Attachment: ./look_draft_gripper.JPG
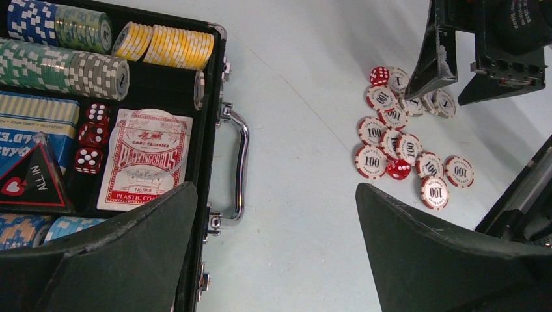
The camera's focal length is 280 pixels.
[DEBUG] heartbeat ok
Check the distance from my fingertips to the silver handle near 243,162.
13.5 centimeters
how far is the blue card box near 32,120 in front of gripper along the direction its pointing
8.7 centimeters
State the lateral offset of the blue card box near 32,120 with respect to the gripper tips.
left 19.9 centimeters
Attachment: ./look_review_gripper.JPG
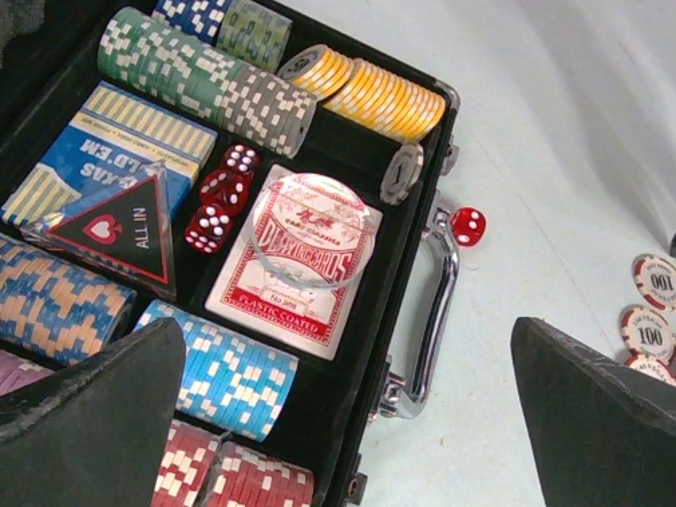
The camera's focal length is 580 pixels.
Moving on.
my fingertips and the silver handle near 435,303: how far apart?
17.8 centimeters
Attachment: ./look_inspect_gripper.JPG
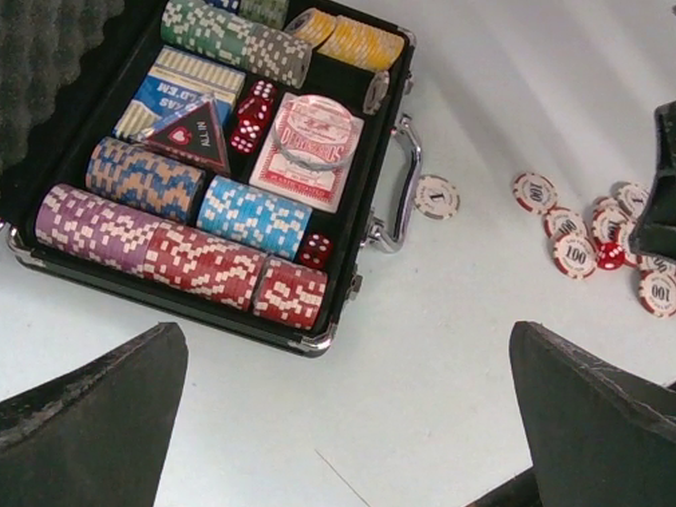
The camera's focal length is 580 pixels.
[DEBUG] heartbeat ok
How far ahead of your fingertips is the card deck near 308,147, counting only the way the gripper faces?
25.3 centimeters
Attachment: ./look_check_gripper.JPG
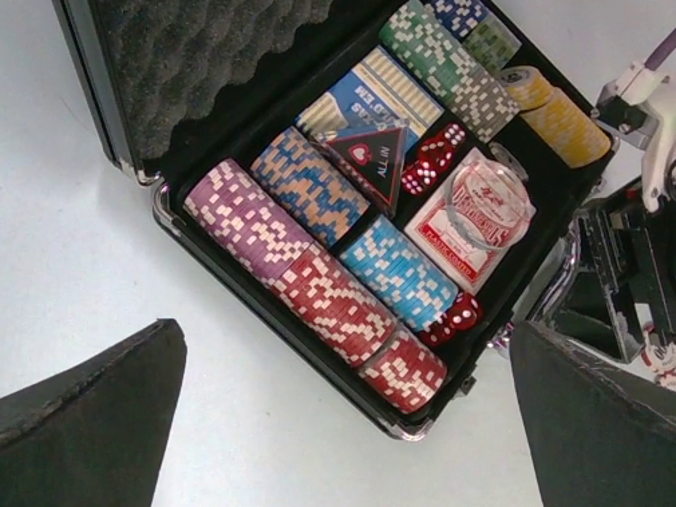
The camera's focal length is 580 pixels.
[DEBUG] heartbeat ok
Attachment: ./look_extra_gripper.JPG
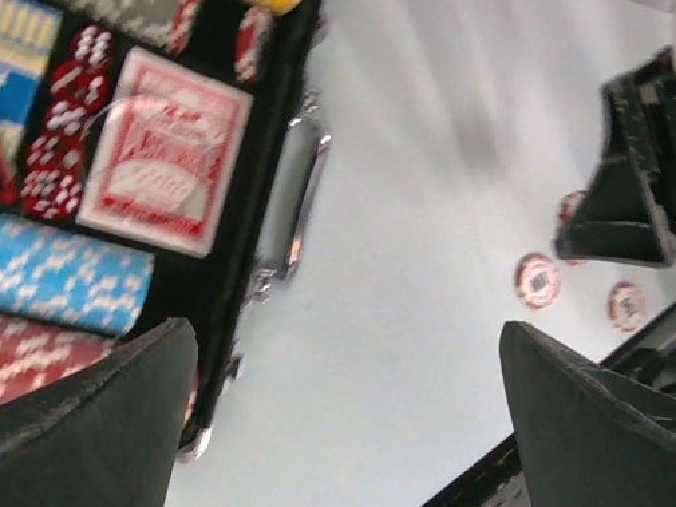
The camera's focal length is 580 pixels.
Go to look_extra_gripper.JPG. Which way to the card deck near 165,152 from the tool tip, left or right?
left
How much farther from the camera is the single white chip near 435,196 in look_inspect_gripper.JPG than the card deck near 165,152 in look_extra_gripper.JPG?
17.8 centimeters
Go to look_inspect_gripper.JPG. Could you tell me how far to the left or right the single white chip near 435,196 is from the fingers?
right 7.2 centimeters
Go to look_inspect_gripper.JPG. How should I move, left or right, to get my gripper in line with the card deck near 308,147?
left
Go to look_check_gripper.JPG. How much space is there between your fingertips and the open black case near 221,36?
20.5 centimeters
